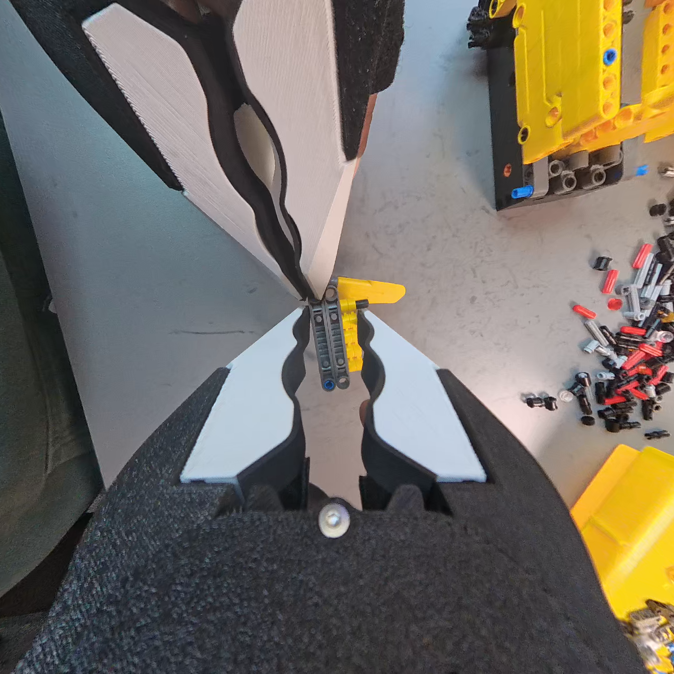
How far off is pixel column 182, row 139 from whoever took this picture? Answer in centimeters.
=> 8.5 cm
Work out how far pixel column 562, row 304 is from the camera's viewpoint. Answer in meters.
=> 0.196 m
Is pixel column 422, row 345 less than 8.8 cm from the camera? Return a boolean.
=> False
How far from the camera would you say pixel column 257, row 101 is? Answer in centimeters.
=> 7.6 cm
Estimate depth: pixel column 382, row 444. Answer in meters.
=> 0.069 m
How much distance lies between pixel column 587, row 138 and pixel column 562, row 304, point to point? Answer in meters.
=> 0.104 m
